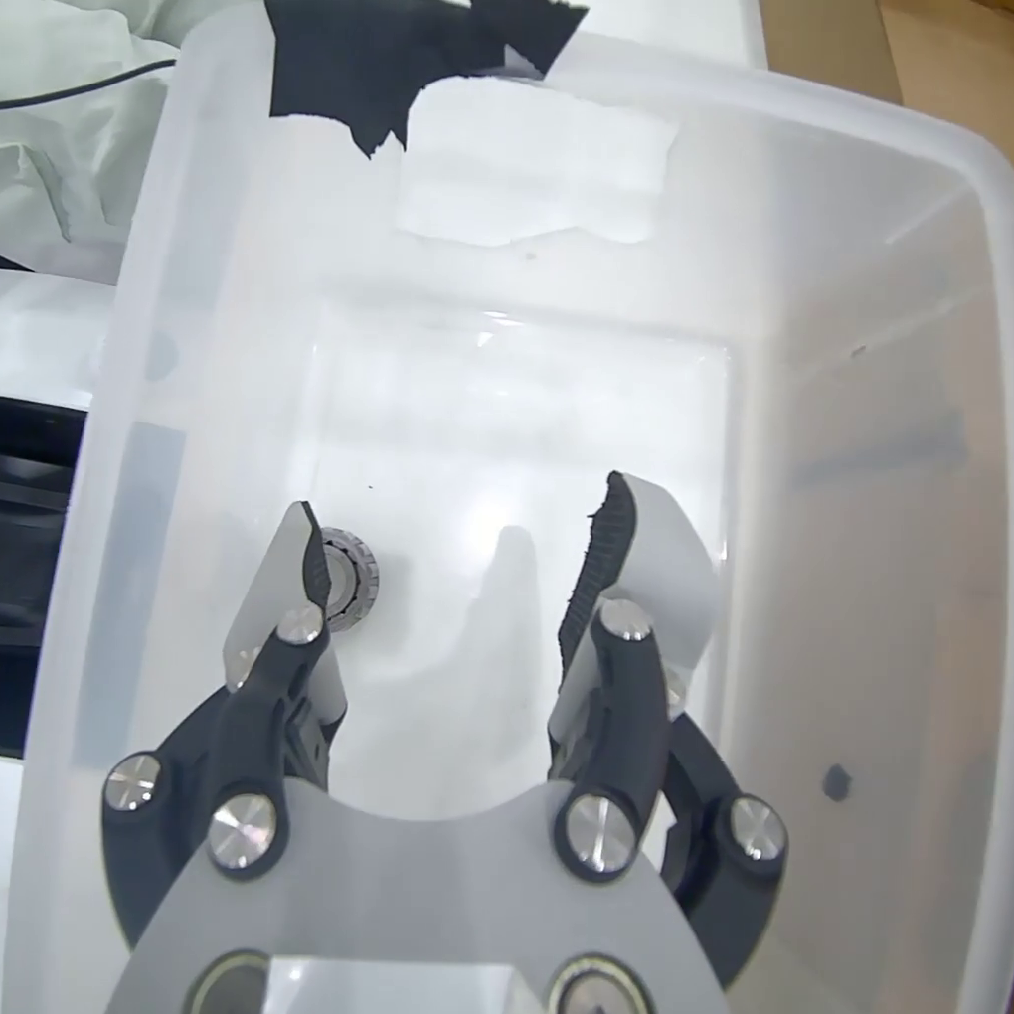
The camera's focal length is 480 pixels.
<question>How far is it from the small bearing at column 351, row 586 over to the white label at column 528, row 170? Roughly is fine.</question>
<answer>about 0.14m</answer>
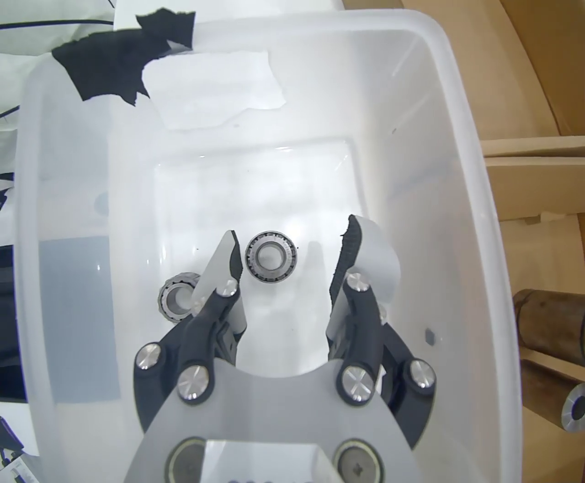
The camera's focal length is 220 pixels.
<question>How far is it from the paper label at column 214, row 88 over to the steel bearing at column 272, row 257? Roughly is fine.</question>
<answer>about 0.12m</answer>
